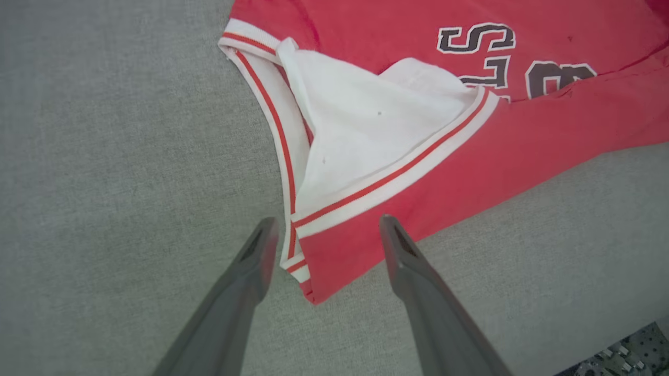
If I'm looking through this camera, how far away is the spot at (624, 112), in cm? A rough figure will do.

19 cm

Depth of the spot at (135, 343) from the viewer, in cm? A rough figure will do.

15 cm

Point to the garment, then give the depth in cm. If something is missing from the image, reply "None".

(470, 151), 17 cm

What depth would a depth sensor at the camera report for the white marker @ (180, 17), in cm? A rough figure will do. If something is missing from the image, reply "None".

None

